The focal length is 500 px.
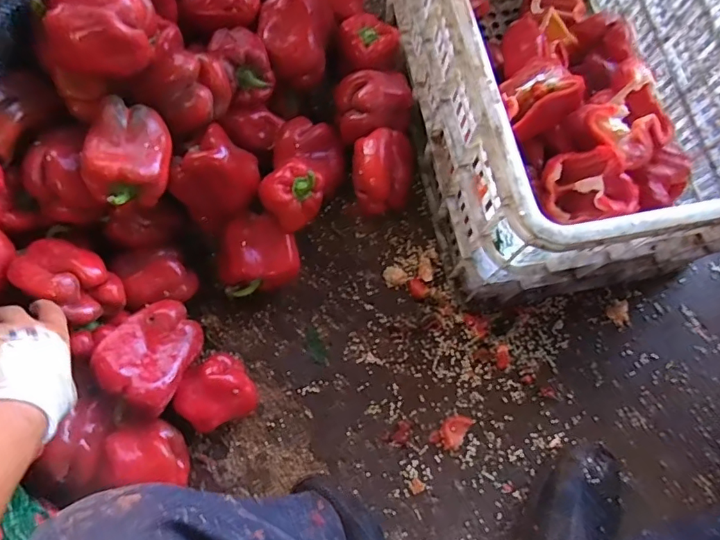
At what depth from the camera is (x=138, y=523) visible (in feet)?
0.699

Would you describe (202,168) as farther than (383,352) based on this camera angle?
No

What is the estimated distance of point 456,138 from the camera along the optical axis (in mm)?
559

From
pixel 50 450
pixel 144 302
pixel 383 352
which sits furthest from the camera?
pixel 383 352

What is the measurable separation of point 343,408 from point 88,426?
296 mm

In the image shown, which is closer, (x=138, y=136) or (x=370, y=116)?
(x=138, y=136)

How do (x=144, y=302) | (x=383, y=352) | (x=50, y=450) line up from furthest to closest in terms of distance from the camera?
(x=383, y=352) > (x=144, y=302) > (x=50, y=450)

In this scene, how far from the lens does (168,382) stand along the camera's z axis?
1.798 ft

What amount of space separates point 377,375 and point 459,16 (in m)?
0.414

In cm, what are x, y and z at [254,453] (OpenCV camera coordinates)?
(-13.2, 23.0, 61.4)

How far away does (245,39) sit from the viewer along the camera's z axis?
0.627 m

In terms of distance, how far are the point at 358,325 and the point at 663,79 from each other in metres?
0.492

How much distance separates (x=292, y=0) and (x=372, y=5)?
21.7 cm

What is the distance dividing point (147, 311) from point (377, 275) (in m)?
0.291

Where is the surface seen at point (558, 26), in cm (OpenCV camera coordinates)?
(27.2, -33.5, 71.7)

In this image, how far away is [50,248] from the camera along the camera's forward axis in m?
0.561

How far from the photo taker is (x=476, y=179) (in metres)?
0.530

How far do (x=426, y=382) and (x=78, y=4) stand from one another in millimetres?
563

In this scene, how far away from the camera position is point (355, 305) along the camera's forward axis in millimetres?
664

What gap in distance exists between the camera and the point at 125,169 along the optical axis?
1.697 feet

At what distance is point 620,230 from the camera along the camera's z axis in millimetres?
412

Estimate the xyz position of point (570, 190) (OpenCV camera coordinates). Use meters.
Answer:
(0.232, -0.087, 0.570)
